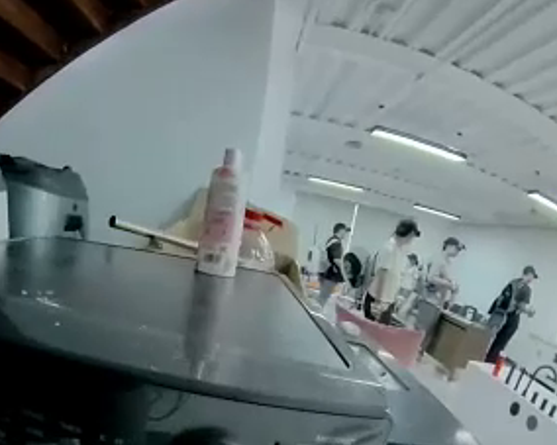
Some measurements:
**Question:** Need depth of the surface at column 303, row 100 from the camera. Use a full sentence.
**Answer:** The surface at column 303, row 100 sits 378 centimetres from the camera.

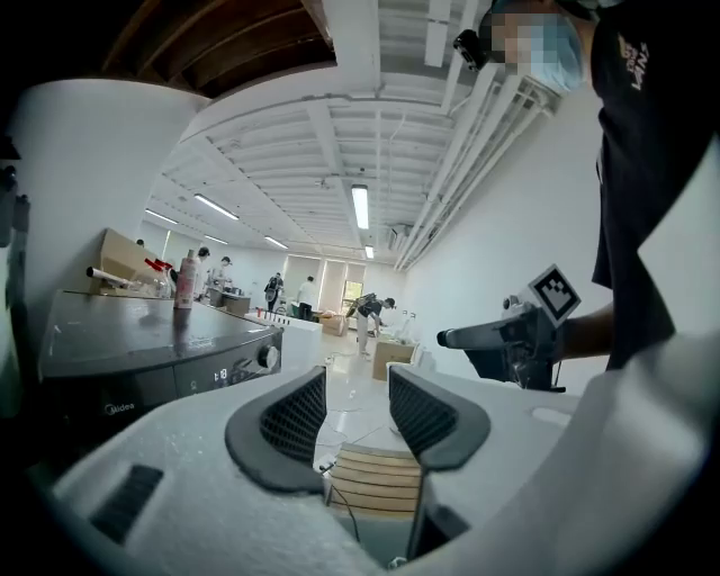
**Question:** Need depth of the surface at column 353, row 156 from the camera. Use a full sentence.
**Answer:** The surface at column 353, row 156 sits 179 centimetres from the camera.

